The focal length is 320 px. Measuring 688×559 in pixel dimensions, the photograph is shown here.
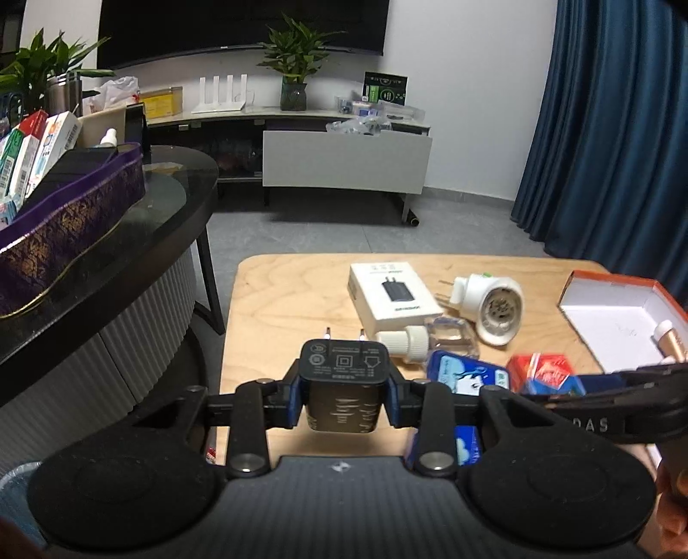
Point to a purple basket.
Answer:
[72, 215]

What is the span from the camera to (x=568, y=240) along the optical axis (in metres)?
1.273

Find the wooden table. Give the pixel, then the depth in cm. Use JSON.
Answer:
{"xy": [280, 309], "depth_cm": 27.0}

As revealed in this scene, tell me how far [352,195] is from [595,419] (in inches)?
62.10

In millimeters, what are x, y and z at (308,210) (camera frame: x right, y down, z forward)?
(-163, -374, 1386)

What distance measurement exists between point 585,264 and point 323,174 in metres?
0.902

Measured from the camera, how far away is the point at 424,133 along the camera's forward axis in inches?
44.30

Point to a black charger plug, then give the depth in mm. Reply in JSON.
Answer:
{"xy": [342, 383], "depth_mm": 114}

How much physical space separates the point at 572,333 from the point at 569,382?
0.122 meters

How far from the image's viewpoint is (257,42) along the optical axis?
1045mm

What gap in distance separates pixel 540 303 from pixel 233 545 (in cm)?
37.4

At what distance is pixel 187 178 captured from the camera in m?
0.371

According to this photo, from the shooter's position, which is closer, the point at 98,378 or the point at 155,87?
the point at 98,378

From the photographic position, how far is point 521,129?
4.701ft

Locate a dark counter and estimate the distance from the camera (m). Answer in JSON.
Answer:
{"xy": [129, 241], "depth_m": 0.230}

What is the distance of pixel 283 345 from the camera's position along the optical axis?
0.239 meters

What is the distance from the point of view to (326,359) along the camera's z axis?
123mm

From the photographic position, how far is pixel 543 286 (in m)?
0.353

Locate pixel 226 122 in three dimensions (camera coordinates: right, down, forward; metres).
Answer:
(-0.454, -0.663, 1.052)

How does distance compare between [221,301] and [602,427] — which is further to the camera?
[221,301]

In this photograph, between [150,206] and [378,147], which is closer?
[150,206]
